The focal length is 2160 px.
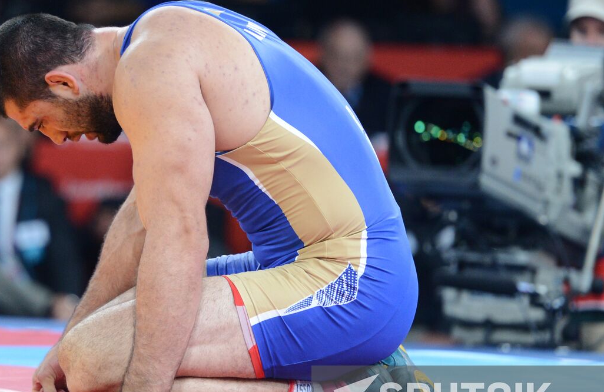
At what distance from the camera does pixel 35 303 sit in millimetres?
11006

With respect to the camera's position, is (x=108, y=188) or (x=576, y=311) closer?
(x=576, y=311)

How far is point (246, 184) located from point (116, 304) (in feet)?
1.46

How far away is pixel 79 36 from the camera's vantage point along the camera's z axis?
5183 millimetres

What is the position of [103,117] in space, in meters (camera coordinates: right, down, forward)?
(-0.49, -0.19, 5.29)

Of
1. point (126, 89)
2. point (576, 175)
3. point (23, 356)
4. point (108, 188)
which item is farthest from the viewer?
point (108, 188)

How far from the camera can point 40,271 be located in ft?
37.1

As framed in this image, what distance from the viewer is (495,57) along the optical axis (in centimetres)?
1268

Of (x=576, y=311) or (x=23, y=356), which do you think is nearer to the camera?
(x=23, y=356)

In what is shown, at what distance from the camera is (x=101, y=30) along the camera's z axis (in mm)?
5313

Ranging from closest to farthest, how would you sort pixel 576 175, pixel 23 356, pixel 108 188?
pixel 23 356 → pixel 576 175 → pixel 108 188

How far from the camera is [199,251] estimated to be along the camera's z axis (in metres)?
4.74

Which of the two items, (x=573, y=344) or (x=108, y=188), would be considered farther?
(x=108, y=188)

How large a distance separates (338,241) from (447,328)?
392cm

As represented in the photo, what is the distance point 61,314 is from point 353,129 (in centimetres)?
581

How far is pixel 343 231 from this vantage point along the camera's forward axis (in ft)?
16.8

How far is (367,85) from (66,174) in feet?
6.04

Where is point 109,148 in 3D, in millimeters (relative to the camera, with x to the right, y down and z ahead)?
(-1053, -263, 11815)

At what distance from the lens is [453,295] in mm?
8643

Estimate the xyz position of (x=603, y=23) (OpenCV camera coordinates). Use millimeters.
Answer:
(1328, -762, 9537)

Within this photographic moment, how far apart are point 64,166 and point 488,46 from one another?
119 inches

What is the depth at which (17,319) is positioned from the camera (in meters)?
10.5

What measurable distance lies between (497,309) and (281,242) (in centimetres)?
336
